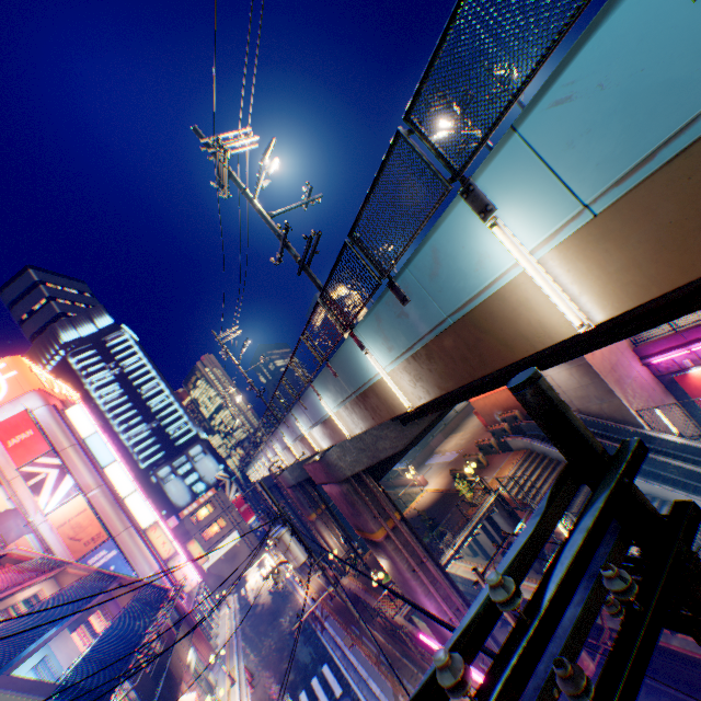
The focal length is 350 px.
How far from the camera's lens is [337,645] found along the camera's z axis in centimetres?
2009

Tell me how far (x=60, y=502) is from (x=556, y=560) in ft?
128

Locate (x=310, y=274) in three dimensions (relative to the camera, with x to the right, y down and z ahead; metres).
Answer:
(-1.21, -2.30, 10.57)

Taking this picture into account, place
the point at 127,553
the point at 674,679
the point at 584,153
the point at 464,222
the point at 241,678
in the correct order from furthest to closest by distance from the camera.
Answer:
the point at 127,553
the point at 241,678
the point at 674,679
the point at 464,222
the point at 584,153

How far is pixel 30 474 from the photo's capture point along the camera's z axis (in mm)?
29172

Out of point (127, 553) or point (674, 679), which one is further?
point (127, 553)

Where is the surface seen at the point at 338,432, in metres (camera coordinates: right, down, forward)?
(-0.47, 3.32, 14.27)

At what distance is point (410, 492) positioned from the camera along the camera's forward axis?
110 feet

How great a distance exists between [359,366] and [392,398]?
4.19 ft

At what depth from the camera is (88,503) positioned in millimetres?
29688

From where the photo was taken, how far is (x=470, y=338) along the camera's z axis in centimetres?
629

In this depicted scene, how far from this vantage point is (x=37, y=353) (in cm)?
7919

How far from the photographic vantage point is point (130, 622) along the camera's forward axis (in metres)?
19.1

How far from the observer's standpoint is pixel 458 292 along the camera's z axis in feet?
19.4

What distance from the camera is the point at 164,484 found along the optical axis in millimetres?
77688

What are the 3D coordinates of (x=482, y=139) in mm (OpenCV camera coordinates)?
(1599, -2554, 4246)

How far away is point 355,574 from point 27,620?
17.9 m

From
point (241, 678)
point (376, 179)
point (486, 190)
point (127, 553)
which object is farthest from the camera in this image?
point (127, 553)

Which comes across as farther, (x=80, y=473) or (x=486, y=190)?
(x=80, y=473)

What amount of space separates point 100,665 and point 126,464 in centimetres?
3542

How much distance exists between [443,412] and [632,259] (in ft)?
55.2

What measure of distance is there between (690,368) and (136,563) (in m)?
44.1

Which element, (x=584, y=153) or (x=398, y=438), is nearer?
(x=584, y=153)
